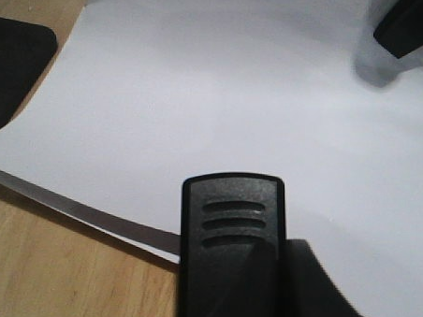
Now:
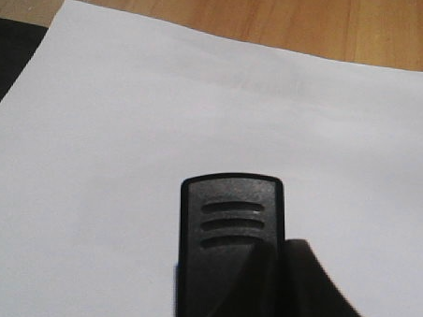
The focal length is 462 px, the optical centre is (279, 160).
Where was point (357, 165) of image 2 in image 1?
[363, 166]
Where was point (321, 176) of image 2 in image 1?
[326, 178]
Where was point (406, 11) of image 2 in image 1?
hidden
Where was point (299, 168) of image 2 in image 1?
[304, 170]
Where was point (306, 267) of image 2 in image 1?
on the gripper
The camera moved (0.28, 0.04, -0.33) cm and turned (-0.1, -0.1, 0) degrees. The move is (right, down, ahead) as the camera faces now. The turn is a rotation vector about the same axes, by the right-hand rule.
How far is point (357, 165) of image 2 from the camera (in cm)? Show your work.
Same point in image 1: (363, 166)
Lens distortion: small
Without the rotation = (363, 166) rotated by (0.1, 0.1, 0) degrees = (364, 165)
Parallax in x = 364 - 357 = 7 px, too small to triangulate
Depth by eye: about 26.0 cm
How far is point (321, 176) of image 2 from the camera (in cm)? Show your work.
Same point in image 1: (326, 178)
Lens distortion: small
Without the rotation = (326, 178) rotated by (0.1, 0.1, 0) degrees = (327, 177)
Parallax in x = 327 - 321 = 6 px, too small to triangulate
Depth by eye: about 25.6 cm
